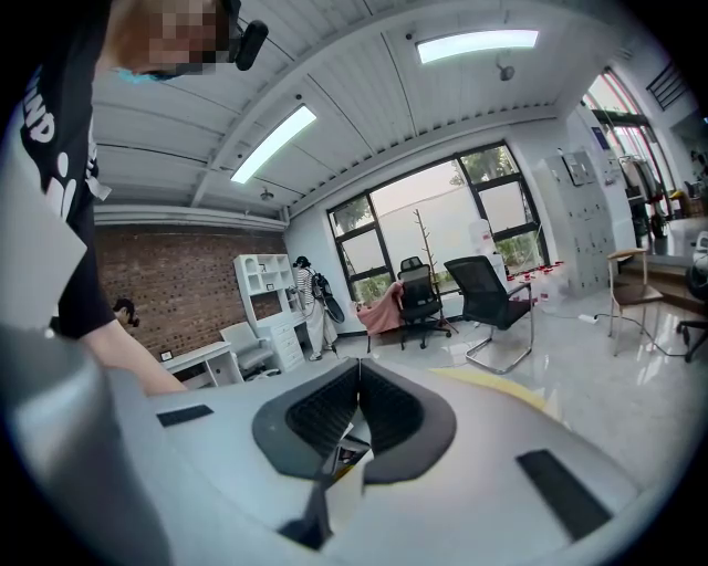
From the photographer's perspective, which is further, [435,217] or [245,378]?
[435,217]

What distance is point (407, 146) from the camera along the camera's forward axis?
2.205 meters

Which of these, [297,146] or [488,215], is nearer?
[297,146]

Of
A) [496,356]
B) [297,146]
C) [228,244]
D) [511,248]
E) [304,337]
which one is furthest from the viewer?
[304,337]

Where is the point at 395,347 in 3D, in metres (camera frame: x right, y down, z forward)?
(0.539, 0.944, 2.208)

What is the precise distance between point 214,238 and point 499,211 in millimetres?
4746

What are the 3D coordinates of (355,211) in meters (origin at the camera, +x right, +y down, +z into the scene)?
(-0.023, -1.366, 3.197)

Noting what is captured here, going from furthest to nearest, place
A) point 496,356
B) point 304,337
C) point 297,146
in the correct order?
1. point 304,337
2. point 297,146
3. point 496,356

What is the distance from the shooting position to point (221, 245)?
239.4 cm

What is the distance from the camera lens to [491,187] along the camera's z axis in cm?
208.9

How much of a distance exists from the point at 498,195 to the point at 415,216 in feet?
4.815

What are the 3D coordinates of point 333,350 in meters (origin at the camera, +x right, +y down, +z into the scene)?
(-0.394, 1.204, 2.695)

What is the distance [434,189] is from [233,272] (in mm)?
3721

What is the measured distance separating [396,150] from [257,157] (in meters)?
2.086

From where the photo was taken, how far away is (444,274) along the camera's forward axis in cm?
263.2

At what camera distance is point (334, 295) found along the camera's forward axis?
3.338 meters

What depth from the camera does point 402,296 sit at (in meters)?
2.540

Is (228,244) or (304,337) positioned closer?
(228,244)

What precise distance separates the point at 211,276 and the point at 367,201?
3.013 m

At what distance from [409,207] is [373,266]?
1282mm

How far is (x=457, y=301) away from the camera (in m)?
2.301

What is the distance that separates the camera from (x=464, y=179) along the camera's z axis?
2263 mm

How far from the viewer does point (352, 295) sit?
3.446 m
